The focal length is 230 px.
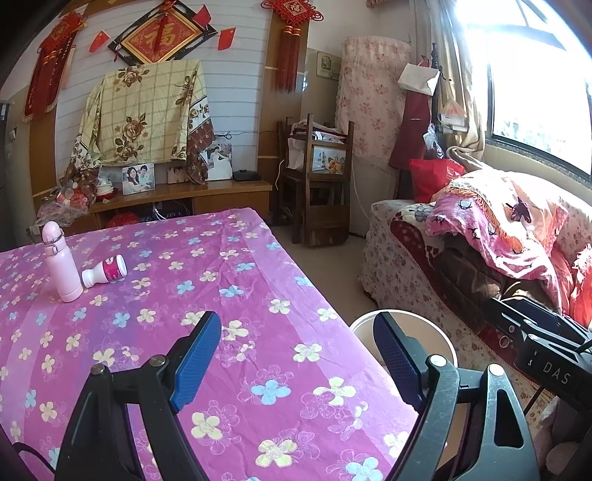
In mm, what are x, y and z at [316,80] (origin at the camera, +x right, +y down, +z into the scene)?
(179, -1505, 1536)

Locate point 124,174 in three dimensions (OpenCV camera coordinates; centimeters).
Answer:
(-118.2, -55.3, 117.2)

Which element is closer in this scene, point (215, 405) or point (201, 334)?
point (201, 334)

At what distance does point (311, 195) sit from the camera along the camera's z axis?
1.555 metres

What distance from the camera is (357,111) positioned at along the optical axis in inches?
56.24

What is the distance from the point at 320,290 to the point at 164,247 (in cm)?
81.8

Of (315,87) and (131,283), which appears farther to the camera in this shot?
(315,87)

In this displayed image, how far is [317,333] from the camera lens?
1.081 feet

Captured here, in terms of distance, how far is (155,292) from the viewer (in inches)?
14.57

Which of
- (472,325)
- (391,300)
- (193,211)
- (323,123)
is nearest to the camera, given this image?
(472,325)

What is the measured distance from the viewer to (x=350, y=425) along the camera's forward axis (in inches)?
7.76

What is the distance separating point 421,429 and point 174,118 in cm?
170.3

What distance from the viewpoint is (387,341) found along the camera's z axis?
94 millimetres

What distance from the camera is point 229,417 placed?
0.197 metres

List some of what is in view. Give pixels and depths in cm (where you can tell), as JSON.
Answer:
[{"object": "pink flask", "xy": [59, 263]}, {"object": "table", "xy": [229, 266], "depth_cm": 47.6}, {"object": "small white bottle", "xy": [106, 271], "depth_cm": 34.9}]

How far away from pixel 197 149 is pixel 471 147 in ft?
5.983

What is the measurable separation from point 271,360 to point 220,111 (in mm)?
1718

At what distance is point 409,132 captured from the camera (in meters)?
1.203
